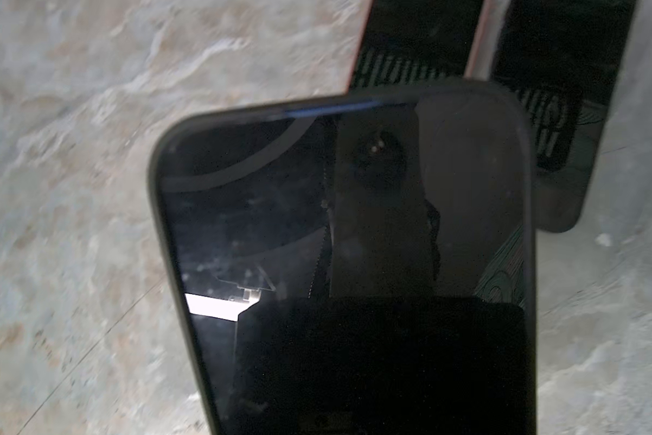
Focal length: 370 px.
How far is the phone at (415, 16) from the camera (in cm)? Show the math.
Physical span ≈ 7.1 cm
Opposite edges: (371, 5), (480, 34)
Span in pixels = √((480 - 371)² + (34 - 5)²) = 113 px
Distance from the camera = focal length × physical span / span in pixels = 370 × 7.1 / 113 = 23.2 cm
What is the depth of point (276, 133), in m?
0.072
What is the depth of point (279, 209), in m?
0.075
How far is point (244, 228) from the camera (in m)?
0.076
